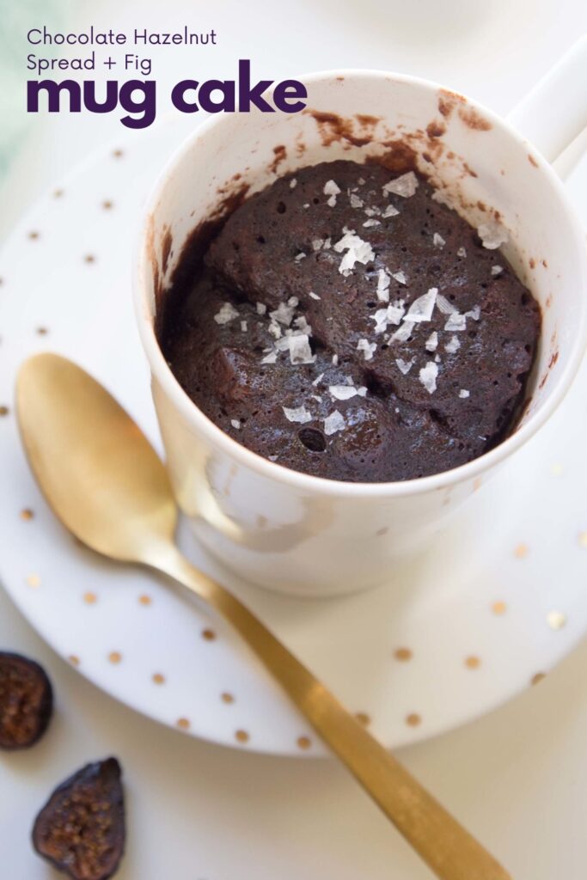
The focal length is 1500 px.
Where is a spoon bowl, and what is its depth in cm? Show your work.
Pixel: (94, 461)
Opposite edges: (28, 360), (148, 548)
Span in pixels = sqrt((148 - 28)^2 + (548 - 360)^2) = 223 px
True span: about 4.7 cm
Distance = focal length * true span / span in pixels = 1500 * 4.7 / 223 = 31.6 cm
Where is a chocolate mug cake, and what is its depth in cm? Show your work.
Pixel: (354, 326)
Opposite edges: (167, 295), (534, 358)
Span in pixels = sqrt((534 - 167)^2 + (358 - 295)^2) = 372 px
True span: about 7.2 cm
Distance = focal length * true span / span in pixels = 1500 * 7.2 / 372 = 29.0 cm
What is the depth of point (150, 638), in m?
0.304
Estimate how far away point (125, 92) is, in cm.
35.8
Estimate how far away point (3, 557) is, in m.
0.307
